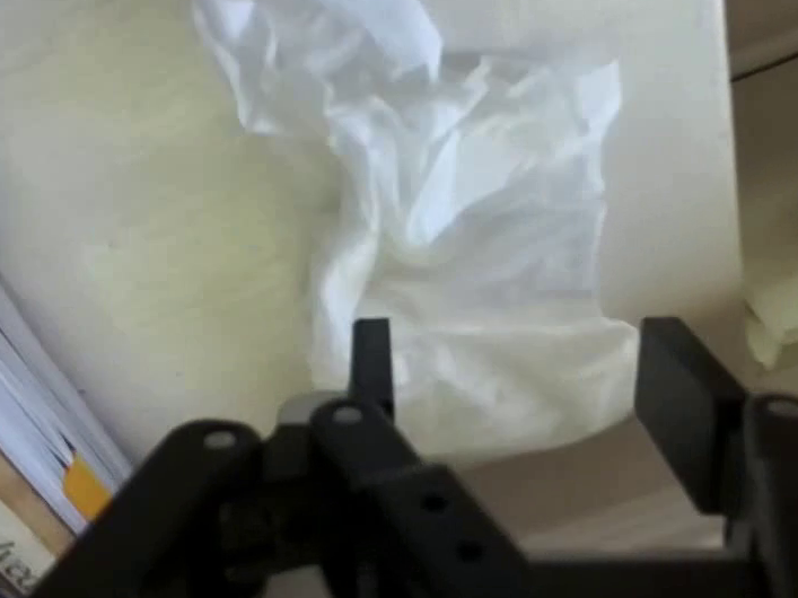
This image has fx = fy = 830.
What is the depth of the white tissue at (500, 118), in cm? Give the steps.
Physical span: about 9.0 cm
Edges: (299, 184), (619, 80)
Span in pixels = sqrt((619 - 299)^2 + (184 - 80)^2) = 336 px
Depth = focal length * physical span / span in pixels = 830 * 9.0 / 336 = 22.2 cm
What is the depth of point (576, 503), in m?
0.278
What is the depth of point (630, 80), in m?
0.224
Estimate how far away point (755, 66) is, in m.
0.483
